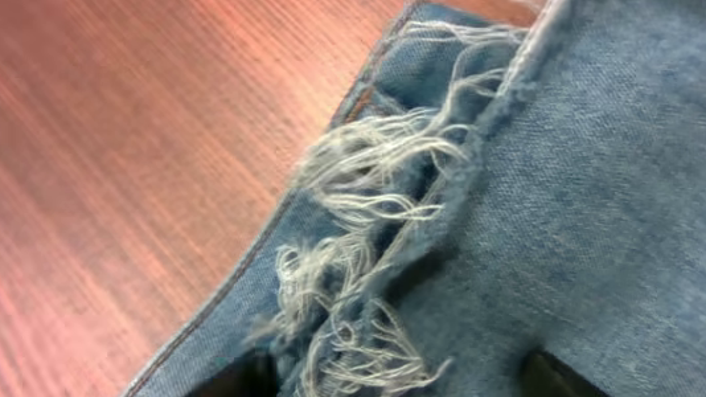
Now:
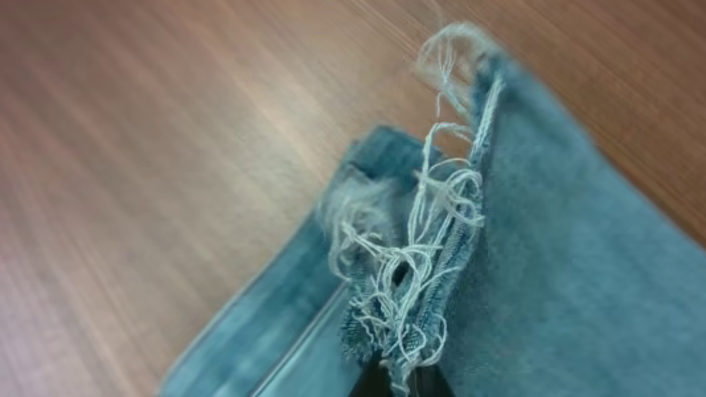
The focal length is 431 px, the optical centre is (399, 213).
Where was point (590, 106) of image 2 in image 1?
out of view
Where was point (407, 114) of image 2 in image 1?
[473, 12]
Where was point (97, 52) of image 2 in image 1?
out of view
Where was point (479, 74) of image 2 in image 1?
out of view
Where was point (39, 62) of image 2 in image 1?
out of view
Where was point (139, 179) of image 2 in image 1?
[59, 149]
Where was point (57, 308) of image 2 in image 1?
out of view
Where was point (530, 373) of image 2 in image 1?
out of view
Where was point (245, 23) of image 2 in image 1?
out of view
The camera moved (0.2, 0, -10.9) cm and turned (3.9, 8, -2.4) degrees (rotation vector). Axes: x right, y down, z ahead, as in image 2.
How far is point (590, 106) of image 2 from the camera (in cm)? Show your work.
Same point in image 1: out of view, so can't triangulate
Depth by eye ≈ 28.7 cm
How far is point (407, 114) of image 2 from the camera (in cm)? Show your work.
Same point in image 1: (473, 12)
Lens distortion: small
Without the rotation = (473, 12) rotated by (-3.9, -8, 2.4) degrees = (418, 51)
Shift in y = 51 − 114 = -63 px
Pixels from centre = 51 − 213 = -162 px
Depth = (focal length × move down − pixels from centre × move ahead) ÷ shift = (431 × 0 − (-162) × (-10.9)) ÷ (-63) = (0 − 1765.8) ÷ (-63) = -1765.8 ÷ (-63) = 28.0 cm
